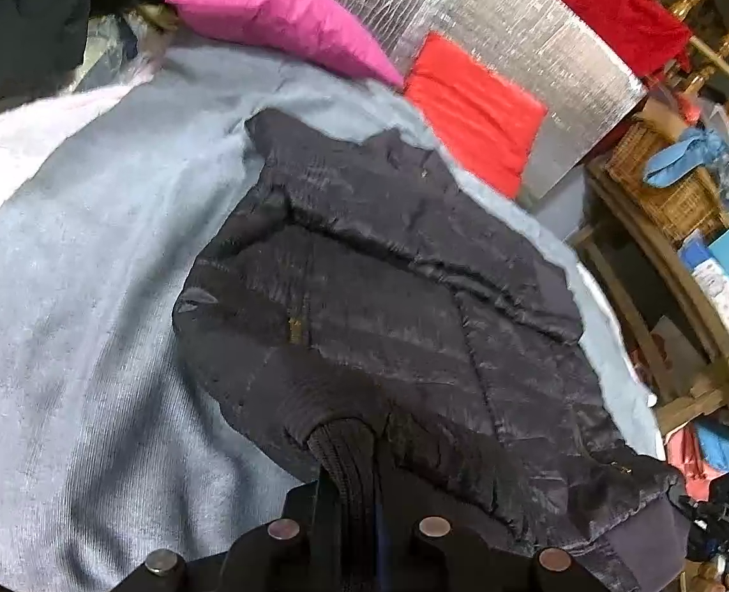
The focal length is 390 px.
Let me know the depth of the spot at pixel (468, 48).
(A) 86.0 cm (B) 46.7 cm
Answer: A
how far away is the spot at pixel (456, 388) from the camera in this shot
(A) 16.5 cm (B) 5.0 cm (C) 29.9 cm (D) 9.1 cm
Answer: C
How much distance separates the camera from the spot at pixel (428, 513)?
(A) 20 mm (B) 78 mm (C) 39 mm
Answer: B
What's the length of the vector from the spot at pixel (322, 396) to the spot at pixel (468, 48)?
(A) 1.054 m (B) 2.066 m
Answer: A
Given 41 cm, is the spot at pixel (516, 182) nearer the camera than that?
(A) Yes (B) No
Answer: B
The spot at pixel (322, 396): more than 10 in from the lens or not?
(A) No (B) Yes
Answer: A
